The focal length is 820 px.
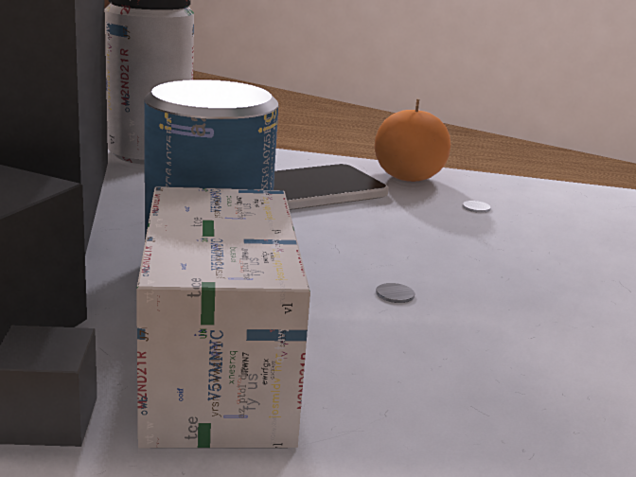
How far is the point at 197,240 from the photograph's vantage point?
13.82 inches

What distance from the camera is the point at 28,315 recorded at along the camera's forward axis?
384 mm

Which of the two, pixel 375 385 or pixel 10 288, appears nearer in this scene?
pixel 10 288

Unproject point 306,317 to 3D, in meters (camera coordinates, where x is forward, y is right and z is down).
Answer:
(0.320, -0.005, 0.031)

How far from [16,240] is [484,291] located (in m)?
0.28

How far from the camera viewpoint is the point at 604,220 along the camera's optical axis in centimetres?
63.8

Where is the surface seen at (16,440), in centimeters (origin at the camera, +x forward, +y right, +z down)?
(32.8, -12.2, 8.2)

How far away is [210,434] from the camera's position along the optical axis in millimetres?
335

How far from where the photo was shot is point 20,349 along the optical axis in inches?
12.99

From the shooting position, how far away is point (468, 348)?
43.4 centimetres

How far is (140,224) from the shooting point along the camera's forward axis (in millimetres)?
557

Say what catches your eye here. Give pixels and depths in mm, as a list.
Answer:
- block (43, 386): 320 mm
- coin (476, 206): 638 mm

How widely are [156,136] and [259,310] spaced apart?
0.519 ft

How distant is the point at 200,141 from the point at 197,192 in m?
0.03

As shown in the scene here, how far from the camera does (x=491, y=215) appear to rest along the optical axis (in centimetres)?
62.8

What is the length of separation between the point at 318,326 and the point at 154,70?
301mm
